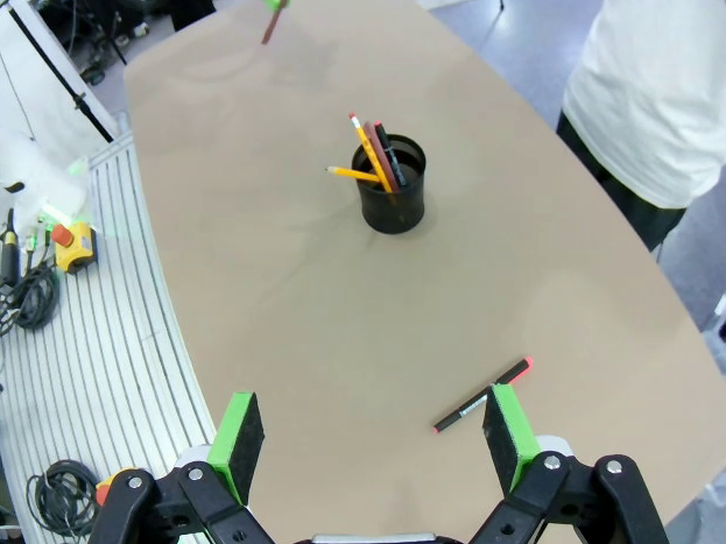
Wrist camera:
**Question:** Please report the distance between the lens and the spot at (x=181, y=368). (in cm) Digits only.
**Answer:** 64.0

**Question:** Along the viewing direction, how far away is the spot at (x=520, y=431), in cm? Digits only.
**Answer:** 10.4

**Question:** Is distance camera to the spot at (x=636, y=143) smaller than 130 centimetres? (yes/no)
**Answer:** Yes

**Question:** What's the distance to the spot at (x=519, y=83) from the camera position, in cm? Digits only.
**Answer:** 184.8

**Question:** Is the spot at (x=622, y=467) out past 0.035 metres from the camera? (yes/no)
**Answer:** Yes

